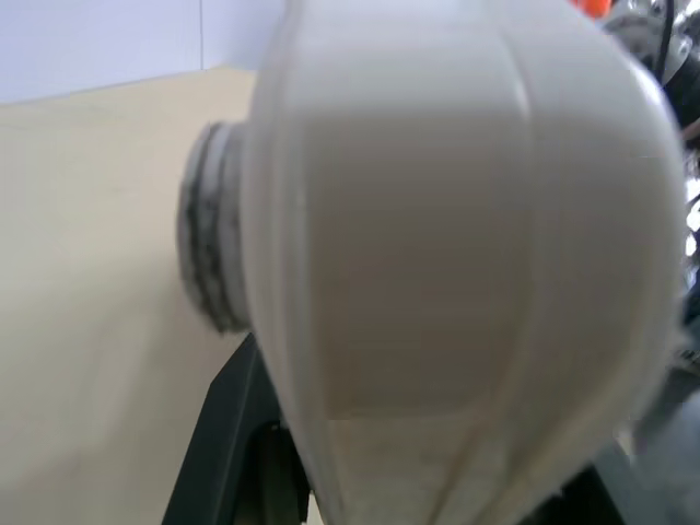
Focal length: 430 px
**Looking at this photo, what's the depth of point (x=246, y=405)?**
approximately 0.062 meters

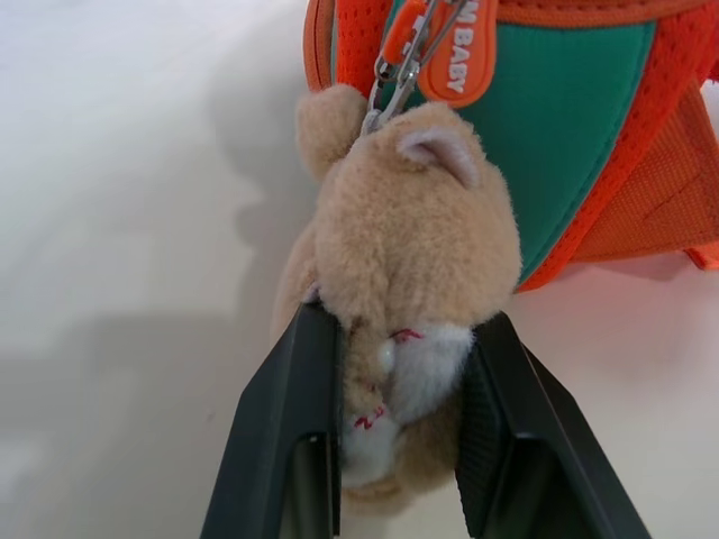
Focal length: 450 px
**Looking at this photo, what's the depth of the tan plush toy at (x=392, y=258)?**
approximately 0.072 meters

